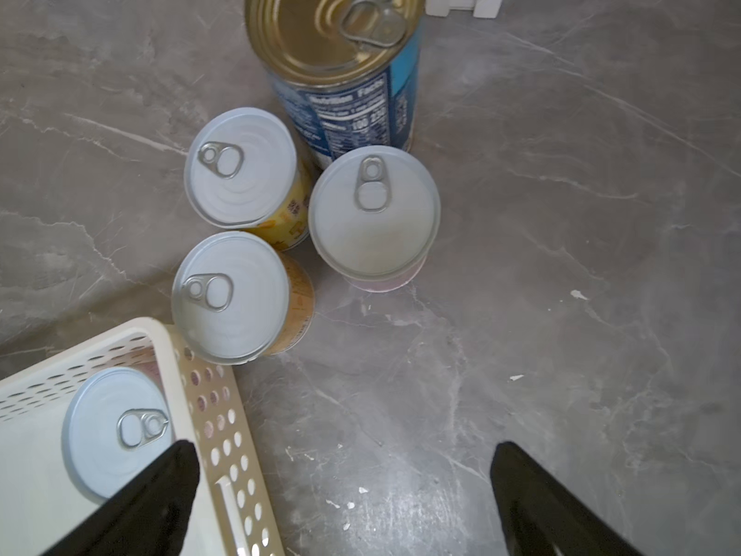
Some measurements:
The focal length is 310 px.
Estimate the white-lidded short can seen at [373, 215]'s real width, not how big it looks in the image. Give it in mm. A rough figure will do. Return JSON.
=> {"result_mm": 76}
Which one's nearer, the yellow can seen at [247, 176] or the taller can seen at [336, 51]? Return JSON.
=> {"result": "taller can"}
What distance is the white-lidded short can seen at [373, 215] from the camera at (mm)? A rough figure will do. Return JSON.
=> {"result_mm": 184}
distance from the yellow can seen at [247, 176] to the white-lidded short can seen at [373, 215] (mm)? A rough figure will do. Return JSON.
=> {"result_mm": 84}
